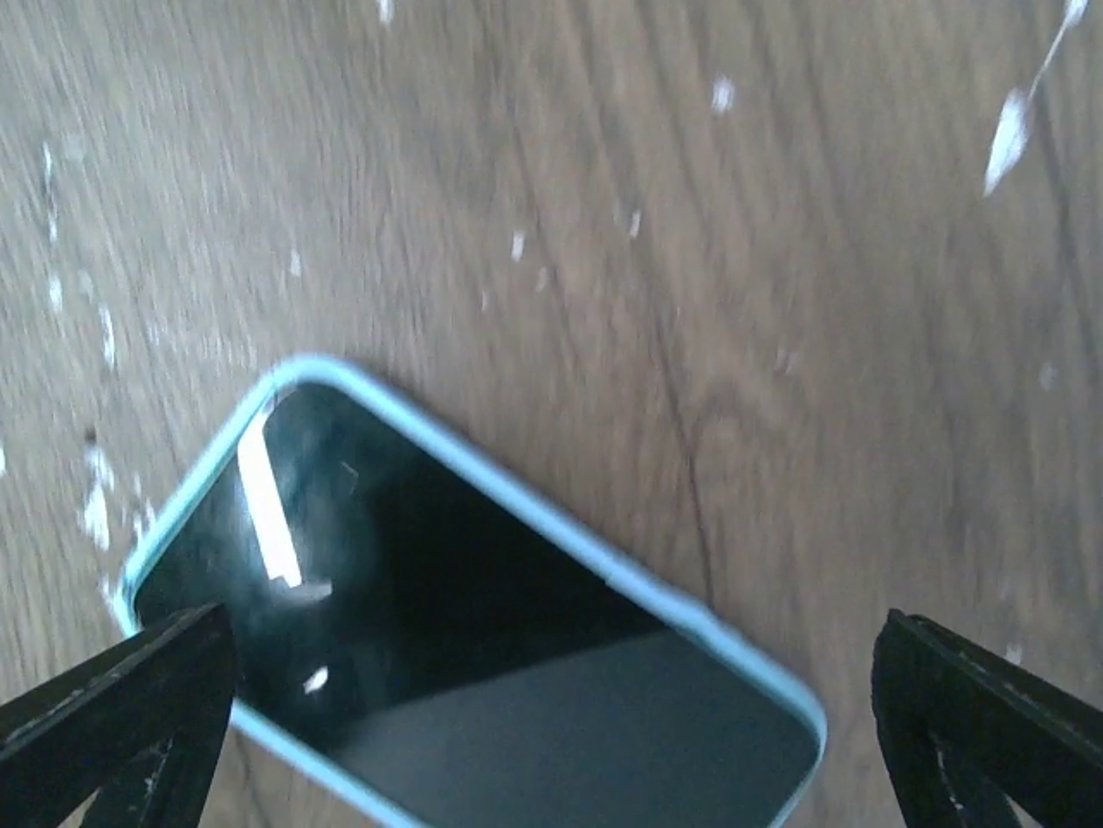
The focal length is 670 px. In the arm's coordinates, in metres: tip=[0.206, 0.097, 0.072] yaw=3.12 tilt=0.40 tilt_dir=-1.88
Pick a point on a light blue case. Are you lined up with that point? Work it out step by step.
Light blue case: at (626, 577)
Where the gripper would land: (531, 561)
Offset right in the image ≈ 0.021 m
Offset up in the image ≈ -0.005 m
Image right, in the arm's axes = (cos(yaw), sin(yaw)) = (cos(3.12), sin(3.12)) = (-1.000, 0.022)
Image up, in the arm's axes = (-sin(yaw), cos(yaw)) = (-0.022, -1.000)
Move = offset right * image right + offset up * image up = 0.021 * (-1.000, 0.022) + (-0.005) * (-0.022, -1.000) = (-0.021, 0.005) m
Goal = tip + move = (0.206, 0.097) + (-0.021, 0.005) = (0.185, 0.102) m
Distance to move = sqrt((-0.021)^2 + 0.005^2) = 0.022 m
Lined up (within 0.02 m)? 0.022 >= 0.02, so no
